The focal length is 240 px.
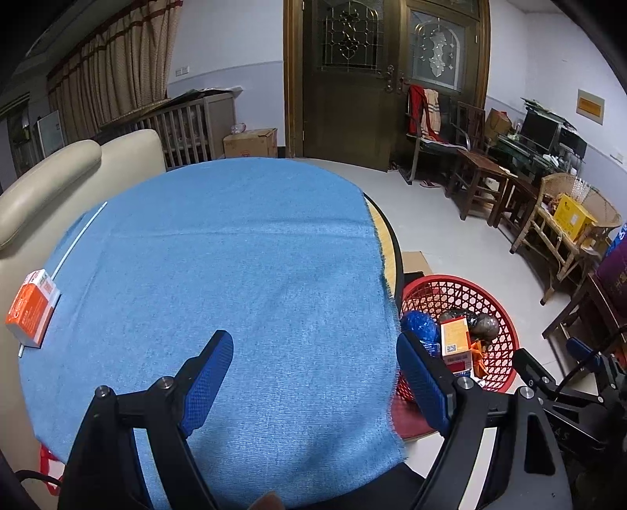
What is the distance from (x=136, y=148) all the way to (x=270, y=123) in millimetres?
1933

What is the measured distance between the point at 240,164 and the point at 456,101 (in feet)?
8.374

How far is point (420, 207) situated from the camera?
1741 millimetres

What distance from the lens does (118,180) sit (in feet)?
2.028

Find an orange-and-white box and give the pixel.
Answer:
(33, 308)

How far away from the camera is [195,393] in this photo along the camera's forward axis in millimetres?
68

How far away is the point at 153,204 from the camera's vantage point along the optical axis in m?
0.493

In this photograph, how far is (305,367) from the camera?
226 mm

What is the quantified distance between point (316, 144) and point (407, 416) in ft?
8.633

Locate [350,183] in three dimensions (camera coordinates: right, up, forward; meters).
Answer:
(0.089, 0.202, 0.541)

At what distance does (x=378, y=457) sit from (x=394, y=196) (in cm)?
196.5

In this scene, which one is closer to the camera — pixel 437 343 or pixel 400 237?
pixel 437 343

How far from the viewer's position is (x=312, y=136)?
2356 mm

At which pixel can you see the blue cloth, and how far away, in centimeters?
[235,275], 32.0 centimeters

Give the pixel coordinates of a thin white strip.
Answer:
(78, 239)

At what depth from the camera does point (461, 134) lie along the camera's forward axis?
183.4cm

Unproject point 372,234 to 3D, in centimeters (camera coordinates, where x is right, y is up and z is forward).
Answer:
(9.8, 5.8, 38.8)

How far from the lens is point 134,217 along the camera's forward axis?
45.9 centimetres

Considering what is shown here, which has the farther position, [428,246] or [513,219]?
[513,219]

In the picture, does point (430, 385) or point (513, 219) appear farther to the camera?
point (513, 219)
